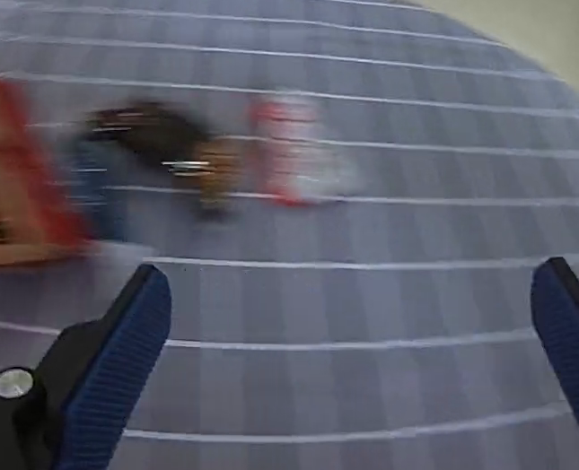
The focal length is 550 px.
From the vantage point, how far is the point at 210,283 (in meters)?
0.21

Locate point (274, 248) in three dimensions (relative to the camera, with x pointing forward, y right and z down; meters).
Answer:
(0.226, -0.006, 0.005)

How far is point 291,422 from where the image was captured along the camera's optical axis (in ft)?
0.59

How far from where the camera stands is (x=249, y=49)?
30.6 centimetres

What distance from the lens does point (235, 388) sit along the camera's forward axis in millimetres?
186

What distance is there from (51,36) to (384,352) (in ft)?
0.83

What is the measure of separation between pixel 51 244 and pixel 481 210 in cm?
18.8

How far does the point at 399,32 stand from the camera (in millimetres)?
338

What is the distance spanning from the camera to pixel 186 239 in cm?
22.4

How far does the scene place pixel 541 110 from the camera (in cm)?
30.6

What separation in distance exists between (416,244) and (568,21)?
2098 mm

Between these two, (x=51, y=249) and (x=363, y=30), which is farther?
(x=363, y=30)

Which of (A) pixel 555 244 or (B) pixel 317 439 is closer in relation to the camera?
(B) pixel 317 439

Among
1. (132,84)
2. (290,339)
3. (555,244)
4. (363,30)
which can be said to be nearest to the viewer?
(290,339)

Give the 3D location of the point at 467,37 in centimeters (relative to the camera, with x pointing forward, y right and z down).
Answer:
(34.5, 12.1, -13.3)

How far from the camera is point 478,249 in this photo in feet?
0.77

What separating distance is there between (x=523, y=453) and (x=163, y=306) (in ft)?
0.46

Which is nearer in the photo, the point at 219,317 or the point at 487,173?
the point at 219,317

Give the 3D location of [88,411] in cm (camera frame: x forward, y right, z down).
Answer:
(7.8, -3.1, 2.8)

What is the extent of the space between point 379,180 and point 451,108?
0.255 ft

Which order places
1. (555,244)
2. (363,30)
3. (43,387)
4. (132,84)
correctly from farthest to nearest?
(363,30) > (132,84) > (555,244) > (43,387)

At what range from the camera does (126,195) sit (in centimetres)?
23.3

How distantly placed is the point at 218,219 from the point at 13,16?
0.20 metres
